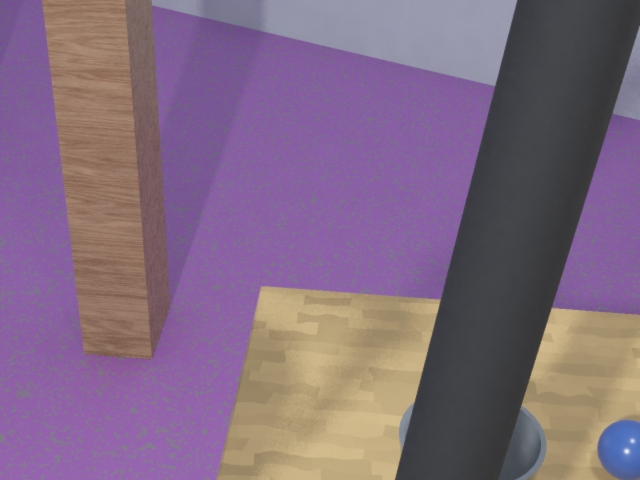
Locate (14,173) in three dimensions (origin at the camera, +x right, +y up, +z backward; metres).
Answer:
(-0.767, 0.167, -2.852)

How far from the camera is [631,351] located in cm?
86.3

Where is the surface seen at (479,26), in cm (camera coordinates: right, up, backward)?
(45.8, 61.3, -326.0)

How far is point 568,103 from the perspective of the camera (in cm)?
36.3

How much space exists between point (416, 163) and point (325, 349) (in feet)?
6.955

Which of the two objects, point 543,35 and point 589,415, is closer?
point 543,35

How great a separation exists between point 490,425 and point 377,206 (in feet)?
7.696

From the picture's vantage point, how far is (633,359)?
2.807ft

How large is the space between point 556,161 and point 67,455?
1.800m

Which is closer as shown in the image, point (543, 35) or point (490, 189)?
point (543, 35)

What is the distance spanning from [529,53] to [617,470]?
0.444 metres

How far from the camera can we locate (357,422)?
0.791 m

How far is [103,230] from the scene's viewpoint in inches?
82.63

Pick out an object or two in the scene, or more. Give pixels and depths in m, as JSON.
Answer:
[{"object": "ball", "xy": [621, 449], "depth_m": 0.729}]

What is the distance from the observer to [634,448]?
28.64 inches

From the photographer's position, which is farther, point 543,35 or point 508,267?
point 508,267

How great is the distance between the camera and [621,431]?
2.412 feet

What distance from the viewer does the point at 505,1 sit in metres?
3.185
